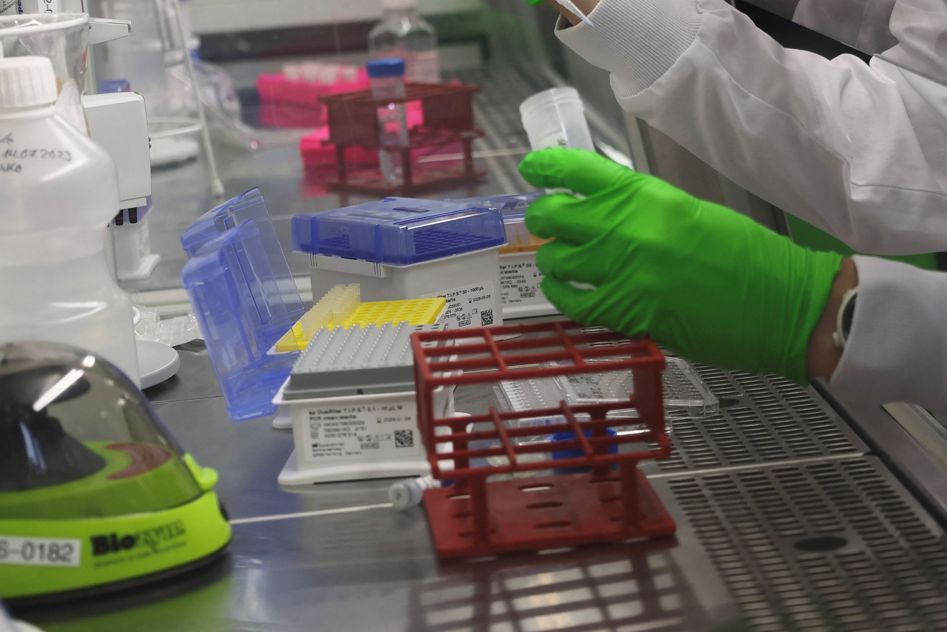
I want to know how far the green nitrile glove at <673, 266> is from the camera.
Around 38 inches
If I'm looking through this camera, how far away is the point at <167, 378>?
Around 45 inches
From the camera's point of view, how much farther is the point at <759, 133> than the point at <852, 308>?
Around 14 inches
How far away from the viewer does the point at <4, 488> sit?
Around 33 inches
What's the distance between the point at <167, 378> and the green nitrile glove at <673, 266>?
Around 15 inches
